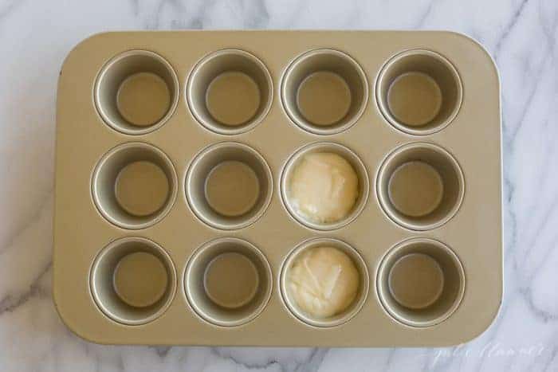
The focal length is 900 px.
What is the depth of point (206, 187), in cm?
80.2
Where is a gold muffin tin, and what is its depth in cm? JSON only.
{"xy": [235, 162], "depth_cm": 80.2}
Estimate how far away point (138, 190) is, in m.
0.799
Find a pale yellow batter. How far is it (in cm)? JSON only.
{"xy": [323, 281], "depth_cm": 77.5}
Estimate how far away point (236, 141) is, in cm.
75.5
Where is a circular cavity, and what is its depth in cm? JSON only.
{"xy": [228, 282], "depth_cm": 79.9}
